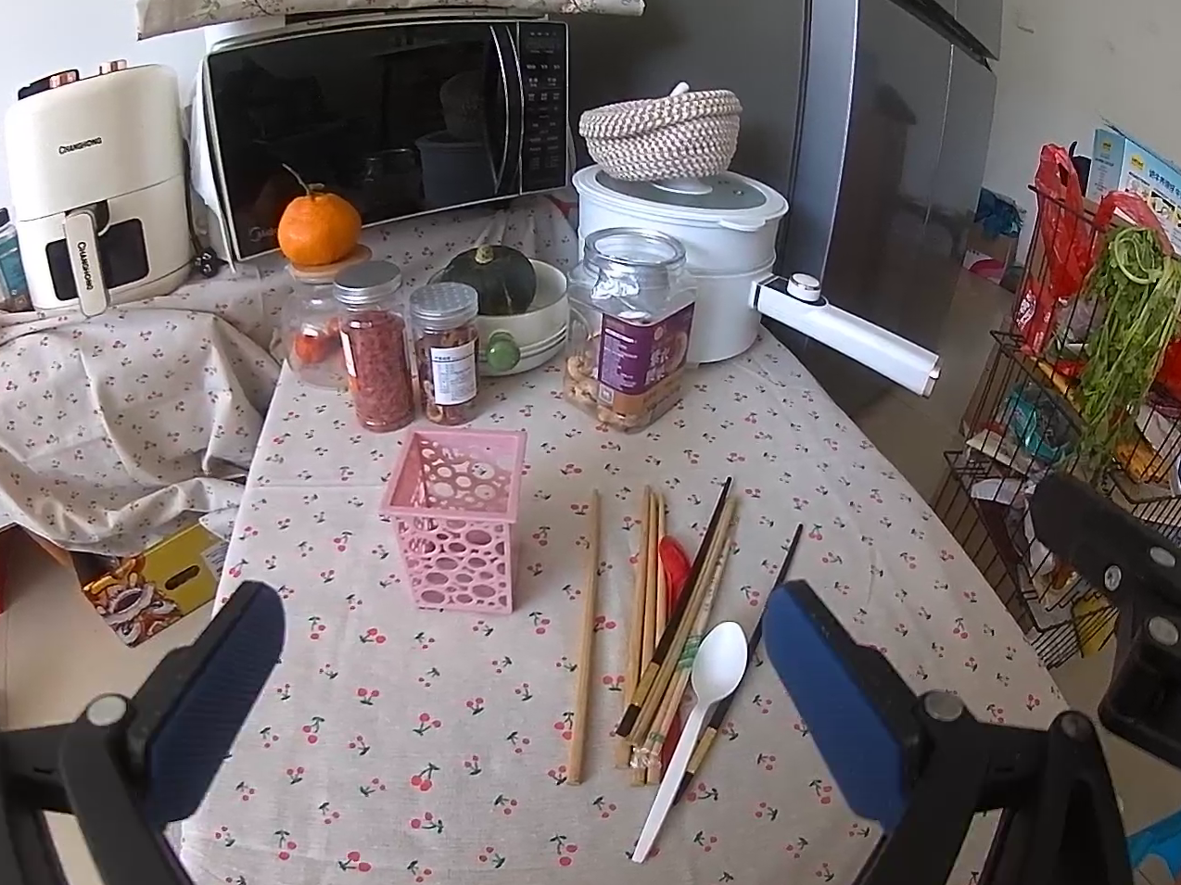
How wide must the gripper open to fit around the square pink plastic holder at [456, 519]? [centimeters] ~7.4 cm
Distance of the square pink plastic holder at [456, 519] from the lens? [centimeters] ~30.6 cm
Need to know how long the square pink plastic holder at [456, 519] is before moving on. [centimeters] ~12.0 cm
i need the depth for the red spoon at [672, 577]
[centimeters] ~37.9 cm
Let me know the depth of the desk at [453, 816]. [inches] ~10.0 in
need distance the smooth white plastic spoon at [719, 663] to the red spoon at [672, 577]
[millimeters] ~79 mm
